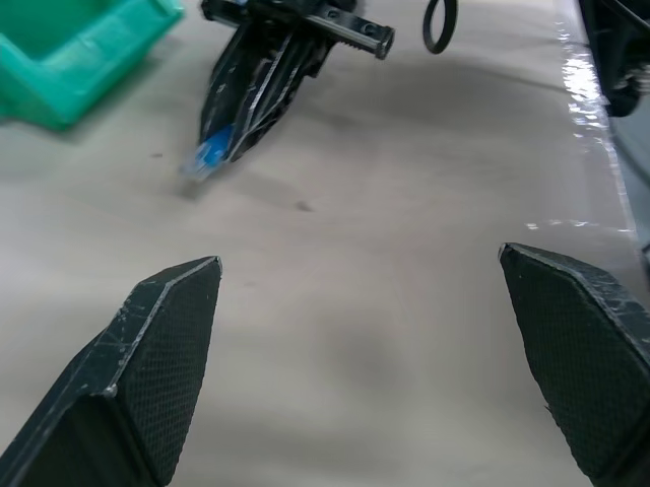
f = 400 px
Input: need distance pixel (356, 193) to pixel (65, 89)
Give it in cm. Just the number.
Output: 16.3
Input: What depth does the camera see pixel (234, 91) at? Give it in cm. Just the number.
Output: 20.1
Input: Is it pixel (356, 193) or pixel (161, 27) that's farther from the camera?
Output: pixel (161, 27)
